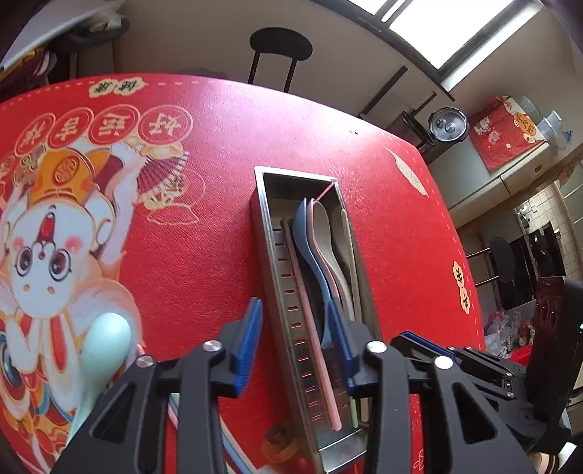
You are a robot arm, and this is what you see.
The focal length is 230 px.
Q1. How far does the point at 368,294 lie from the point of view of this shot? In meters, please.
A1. 0.202 m

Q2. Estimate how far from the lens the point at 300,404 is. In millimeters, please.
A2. 134 mm

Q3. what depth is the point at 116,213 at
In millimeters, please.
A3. 167 mm

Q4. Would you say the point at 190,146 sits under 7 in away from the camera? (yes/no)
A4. No

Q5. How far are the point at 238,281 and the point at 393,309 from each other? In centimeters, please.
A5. 19.5 cm

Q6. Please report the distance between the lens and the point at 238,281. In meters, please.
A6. 0.197 m

